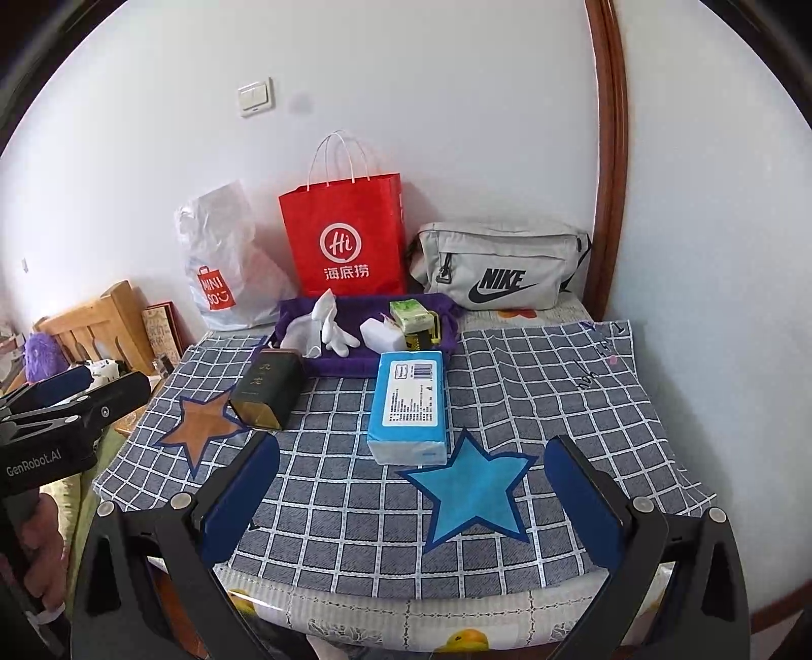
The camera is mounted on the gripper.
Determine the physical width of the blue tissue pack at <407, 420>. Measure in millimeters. about 89 millimeters
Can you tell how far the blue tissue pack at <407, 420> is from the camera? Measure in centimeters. about 35.7 centimeters
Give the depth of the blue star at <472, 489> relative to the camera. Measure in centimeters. about 33.2 centimeters
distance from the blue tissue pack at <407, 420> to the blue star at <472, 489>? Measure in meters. about 0.112 meters
